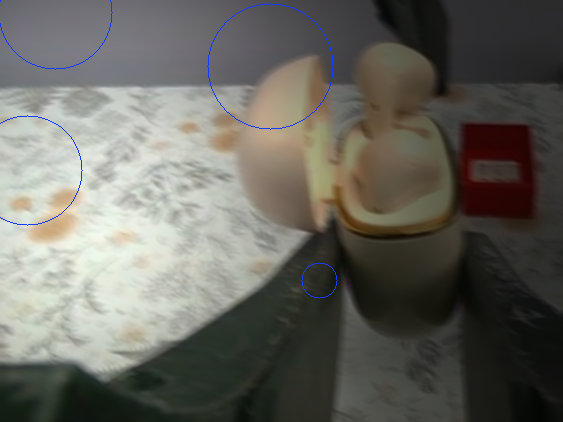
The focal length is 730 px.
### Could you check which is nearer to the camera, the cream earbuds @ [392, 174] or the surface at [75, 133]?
The cream earbuds @ [392, 174] sits closer.

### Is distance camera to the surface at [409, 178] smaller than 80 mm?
no

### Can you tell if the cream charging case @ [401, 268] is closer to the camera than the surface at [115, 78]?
yes

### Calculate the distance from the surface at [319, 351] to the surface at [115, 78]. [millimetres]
Estimated: 838 mm.

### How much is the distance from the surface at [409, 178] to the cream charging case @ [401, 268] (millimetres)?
Somewhere around 15 mm.

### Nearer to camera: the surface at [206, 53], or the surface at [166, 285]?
The surface at [166, 285], by the look of it.

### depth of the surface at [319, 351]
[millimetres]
Maybe 104 mm.

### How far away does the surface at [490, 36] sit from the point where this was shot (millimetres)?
786 mm, roughly.

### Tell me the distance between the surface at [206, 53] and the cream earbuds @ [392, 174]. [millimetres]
It comes to 763 mm.

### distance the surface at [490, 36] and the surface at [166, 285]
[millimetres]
~450 mm

